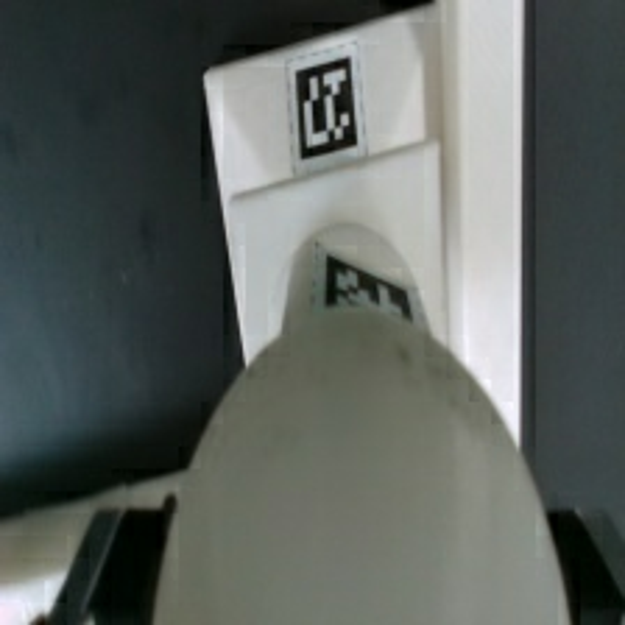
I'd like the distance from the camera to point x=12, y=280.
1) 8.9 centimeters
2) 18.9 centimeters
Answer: 2)
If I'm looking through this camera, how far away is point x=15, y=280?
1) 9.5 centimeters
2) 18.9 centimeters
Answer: 2)
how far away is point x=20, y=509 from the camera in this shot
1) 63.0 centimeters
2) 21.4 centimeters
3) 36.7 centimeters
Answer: 2)
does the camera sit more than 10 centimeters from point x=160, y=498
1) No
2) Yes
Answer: 2)
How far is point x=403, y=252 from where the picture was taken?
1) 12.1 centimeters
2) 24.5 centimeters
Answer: 1)
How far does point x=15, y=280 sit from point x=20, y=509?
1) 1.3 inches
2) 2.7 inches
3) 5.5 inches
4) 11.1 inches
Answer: 2)
